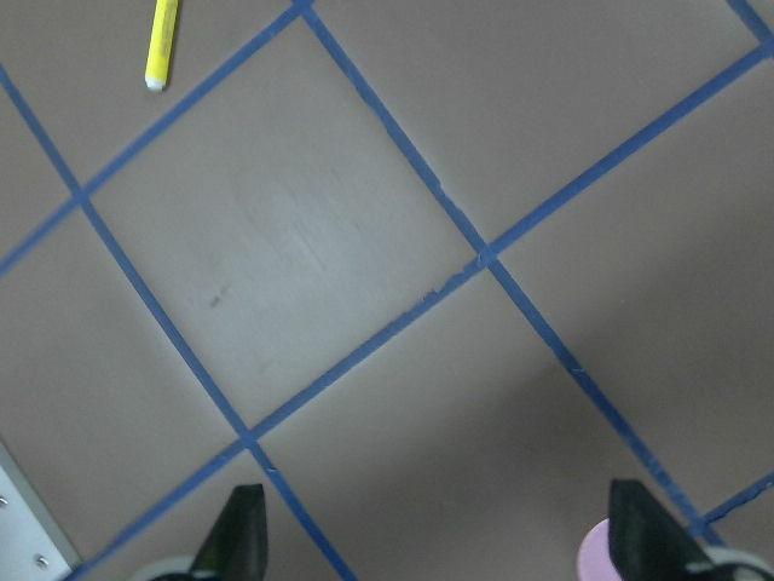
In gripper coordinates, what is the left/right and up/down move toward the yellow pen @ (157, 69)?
Left 200 mm, up 202 mm.
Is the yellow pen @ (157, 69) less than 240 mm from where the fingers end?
No.
